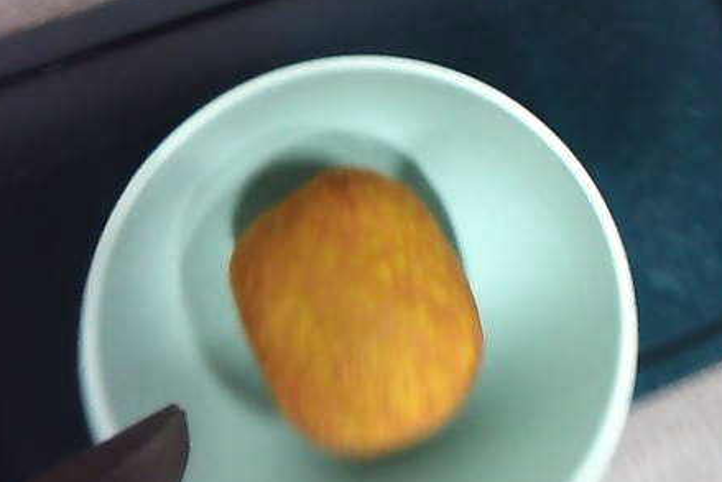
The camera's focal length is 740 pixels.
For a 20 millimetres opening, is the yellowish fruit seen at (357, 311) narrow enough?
nope
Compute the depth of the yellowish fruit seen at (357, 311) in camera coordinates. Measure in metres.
approx. 0.176 metres
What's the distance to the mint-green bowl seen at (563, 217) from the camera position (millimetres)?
approx. 190 millimetres
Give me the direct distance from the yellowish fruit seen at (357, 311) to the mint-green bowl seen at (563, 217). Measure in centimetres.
approx. 5.7 centimetres
